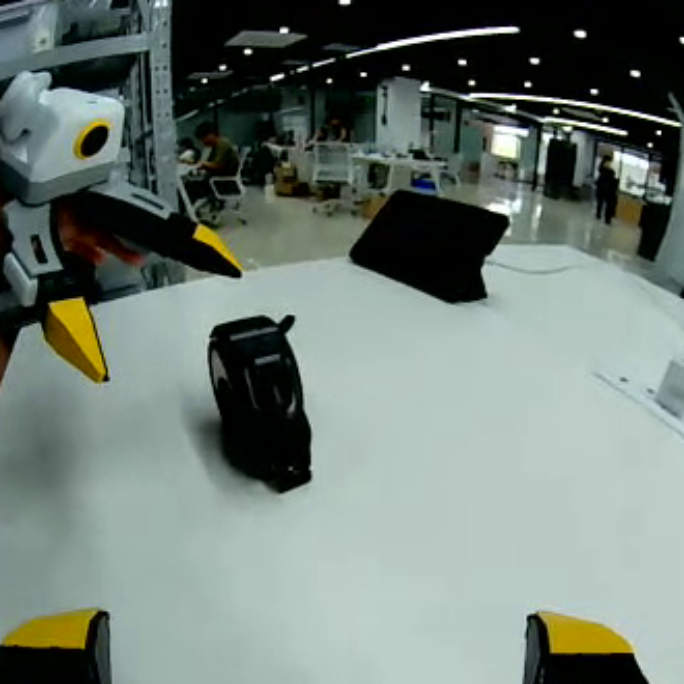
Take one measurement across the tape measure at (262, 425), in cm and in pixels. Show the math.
Actual size ~ 10.8 cm
Endpoints: (246, 317), (272, 487)
Apparent size = sqrt((272 - 246)**2 + (487 - 317)**2) = 172 px
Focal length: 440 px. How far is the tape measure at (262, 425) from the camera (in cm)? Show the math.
Depth = focal length * actual size / apparent size = 440 * 10.8 / 172 = 27.6 cm
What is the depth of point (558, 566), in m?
0.217
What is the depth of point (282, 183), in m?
4.993
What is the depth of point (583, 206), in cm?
455.8
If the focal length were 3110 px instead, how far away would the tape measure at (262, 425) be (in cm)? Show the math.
Depth = focal length * actual size / apparent size = 3110 * 10.8 / 172 = 195.3 cm
